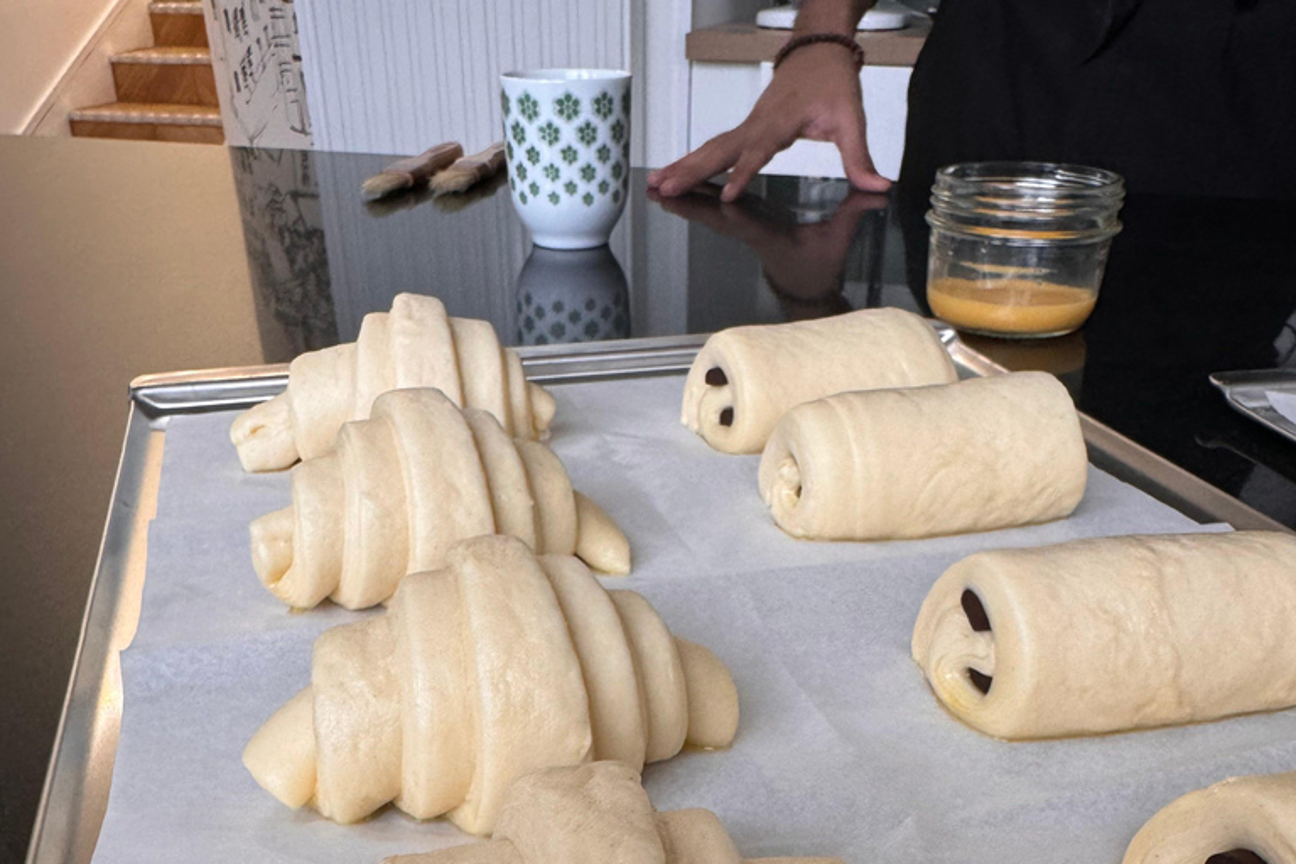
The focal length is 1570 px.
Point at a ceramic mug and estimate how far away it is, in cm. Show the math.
Location: (567, 152)
Edge pixels: (562, 70), (572, 248)
Span in pixels = sqrt((572 - 562)^2 + (248 - 70)^2) = 178 px
Physical span: about 8.8 cm
Depth = focal length * physical span / span in pixels = 1570 * 8.8 / 178 = 77.6 cm
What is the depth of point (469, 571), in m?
0.470
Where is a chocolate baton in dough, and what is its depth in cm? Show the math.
Location: (925, 459)
Edge pixels: (760, 480), (1084, 442)
Span in pixels = sqrt((1084 - 760)^2 + (480 - 442)^2) = 326 px
Physical span: about 12.0 cm
Depth = focal length * physical span / span in pixels = 1570 * 12.0 / 326 = 57.8 cm
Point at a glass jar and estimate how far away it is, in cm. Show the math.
Location: (1020, 245)
Edge pixels: (927, 292), (1124, 193)
Span in pixels = sqrt((1124 - 927)^2 + (292 - 193)^2) = 220 px
Physical span: about 9.8 cm
Depth = focal length * physical span / span in pixels = 1570 * 9.8 / 220 = 69.9 cm
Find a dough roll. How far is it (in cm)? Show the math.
Location: (486, 691)
Edge pixels: (243, 751), (706, 650)
Span in pixels = sqrt((706 - 243)^2 + (751 - 650)^2) = 474 px
Physical span: about 13.9 cm
Depth = focal length * physical span / span in pixels = 1570 * 13.9 / 474 = 46.0 cm
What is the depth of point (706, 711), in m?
0.488
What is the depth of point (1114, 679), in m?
0.495
